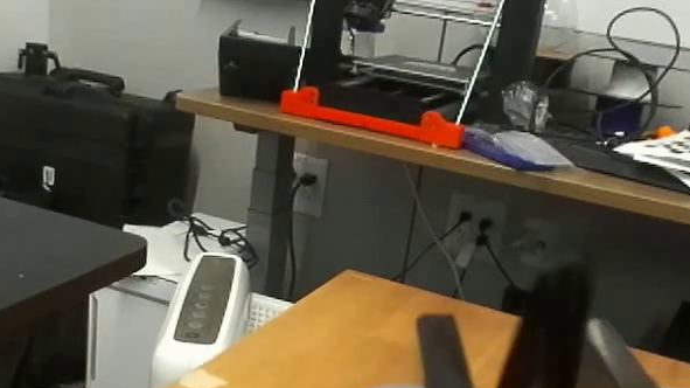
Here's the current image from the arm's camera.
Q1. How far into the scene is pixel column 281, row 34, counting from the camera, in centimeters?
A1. I'd say 228.0 cm.

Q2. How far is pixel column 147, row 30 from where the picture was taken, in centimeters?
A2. Close to 242.9 cm.

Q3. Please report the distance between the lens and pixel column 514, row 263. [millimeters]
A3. That's 2141 mm.

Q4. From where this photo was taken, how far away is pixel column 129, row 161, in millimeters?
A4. Roughly 2084 mm from the viewpoint.

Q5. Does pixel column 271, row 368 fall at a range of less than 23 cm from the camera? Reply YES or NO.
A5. NO

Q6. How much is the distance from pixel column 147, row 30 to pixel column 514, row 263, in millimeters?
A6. Around 1187 mm.

